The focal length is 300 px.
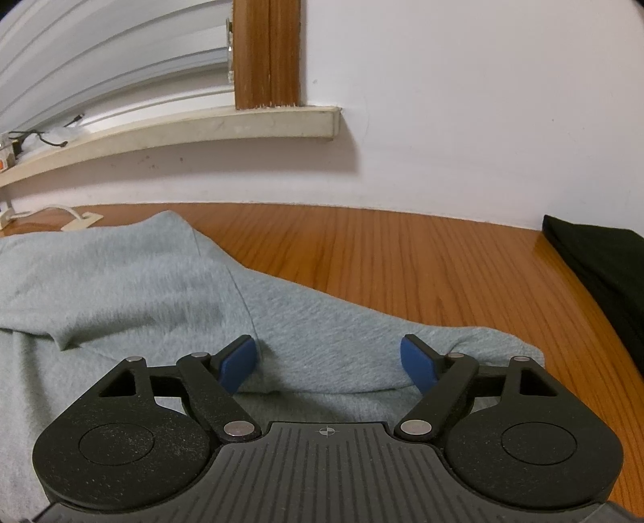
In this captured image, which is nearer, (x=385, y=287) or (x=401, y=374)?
(x=401, y=374)

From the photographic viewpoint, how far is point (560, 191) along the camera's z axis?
28.3 centimetres

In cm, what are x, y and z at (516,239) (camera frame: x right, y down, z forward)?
(20.8, -3.7, 29.1)

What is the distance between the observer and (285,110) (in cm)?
25.6

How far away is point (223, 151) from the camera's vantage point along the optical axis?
31.6 cm

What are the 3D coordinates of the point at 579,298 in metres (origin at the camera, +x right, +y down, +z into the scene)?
(0.231, 0.024, 0.209)

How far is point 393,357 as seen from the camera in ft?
0.43

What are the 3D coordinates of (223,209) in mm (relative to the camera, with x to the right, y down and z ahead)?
(-122, -73, 331)

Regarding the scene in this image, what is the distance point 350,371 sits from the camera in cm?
12.7

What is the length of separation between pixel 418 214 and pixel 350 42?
20.3 centimetres

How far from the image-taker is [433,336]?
140 mm

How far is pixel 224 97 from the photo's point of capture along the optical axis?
36.3 cm

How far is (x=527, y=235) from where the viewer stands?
30.2cm

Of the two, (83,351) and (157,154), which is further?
(157,154)

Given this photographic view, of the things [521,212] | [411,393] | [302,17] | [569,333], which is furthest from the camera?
[521,212]

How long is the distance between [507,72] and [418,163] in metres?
0.15

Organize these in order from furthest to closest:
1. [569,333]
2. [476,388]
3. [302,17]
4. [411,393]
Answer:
[302,17] → [569,333] → [411,393] → [476,388]

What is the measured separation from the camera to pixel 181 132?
27.0cm

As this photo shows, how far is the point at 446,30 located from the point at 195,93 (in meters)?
0.35

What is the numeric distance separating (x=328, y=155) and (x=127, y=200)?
30.1cm

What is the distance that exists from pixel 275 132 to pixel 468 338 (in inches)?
9.53

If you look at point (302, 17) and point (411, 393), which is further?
point (302, 17)

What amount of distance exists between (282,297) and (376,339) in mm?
53
